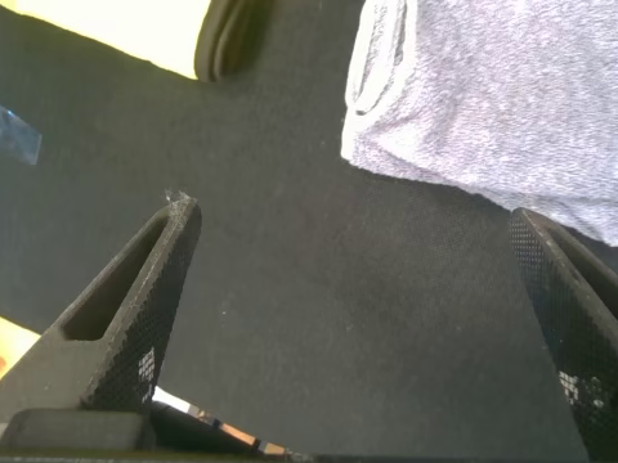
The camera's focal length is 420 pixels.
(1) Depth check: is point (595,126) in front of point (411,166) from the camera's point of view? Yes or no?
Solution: yes
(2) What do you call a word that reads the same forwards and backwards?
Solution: A palindrome
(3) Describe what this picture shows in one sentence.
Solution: A gripper is held over a dark surface with a folded grey towel at the upper right, a yellow item with a dark edge at the upper left, and a small clear scrap at the left.
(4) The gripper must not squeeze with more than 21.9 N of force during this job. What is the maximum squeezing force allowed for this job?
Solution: 21.9 N
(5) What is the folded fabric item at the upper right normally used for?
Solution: It is normally used for drying or wiping things.
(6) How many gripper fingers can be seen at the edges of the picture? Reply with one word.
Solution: Two
